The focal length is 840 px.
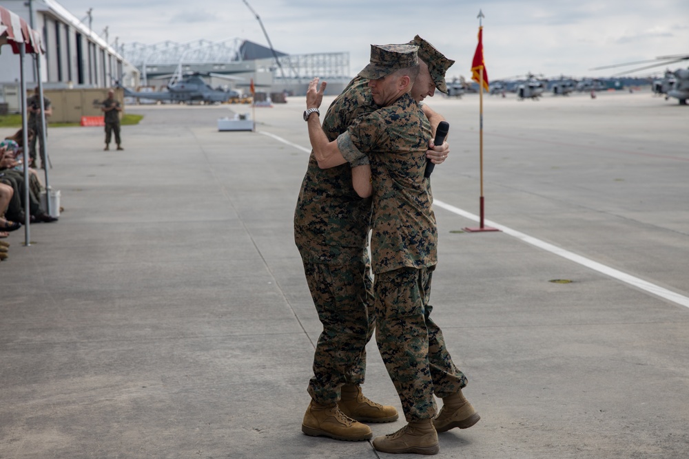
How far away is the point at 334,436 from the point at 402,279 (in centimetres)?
98

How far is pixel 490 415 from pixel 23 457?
2.44 metres

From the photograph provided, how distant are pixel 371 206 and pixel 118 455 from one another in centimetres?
176

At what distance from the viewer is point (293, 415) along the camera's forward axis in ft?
15.4

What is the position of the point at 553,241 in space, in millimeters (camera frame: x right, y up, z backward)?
(2545, -151, -10258)

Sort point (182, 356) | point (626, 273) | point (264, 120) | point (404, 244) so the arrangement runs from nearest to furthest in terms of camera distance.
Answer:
point (404, 244), point (182, 356), point (626, 273), point (264, 120)

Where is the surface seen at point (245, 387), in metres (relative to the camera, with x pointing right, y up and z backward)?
(-0.60, -0.97, -5.16)

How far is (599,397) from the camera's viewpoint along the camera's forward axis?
4.90 m

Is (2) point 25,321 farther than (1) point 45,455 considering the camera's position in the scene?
Yes

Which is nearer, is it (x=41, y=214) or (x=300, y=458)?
(x=300, y=458)

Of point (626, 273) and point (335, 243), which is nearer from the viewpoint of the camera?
point (335, 243)

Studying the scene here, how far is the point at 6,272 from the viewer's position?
8648mm

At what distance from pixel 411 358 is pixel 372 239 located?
1.96 feet

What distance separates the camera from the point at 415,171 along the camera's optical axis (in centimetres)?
402

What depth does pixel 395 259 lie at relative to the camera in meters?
3.96

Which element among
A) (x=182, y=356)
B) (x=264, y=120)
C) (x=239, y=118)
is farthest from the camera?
(x=264, y=120)

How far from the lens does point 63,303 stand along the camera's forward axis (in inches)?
290

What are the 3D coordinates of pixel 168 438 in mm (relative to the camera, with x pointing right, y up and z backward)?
(-908, -1077, -4348)

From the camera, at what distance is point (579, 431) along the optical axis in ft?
14.4

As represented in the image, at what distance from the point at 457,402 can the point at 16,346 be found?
337 centimetres

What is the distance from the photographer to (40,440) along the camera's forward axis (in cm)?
432

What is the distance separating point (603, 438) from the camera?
4281 mm

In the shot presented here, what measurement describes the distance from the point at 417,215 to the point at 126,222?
8839 mm
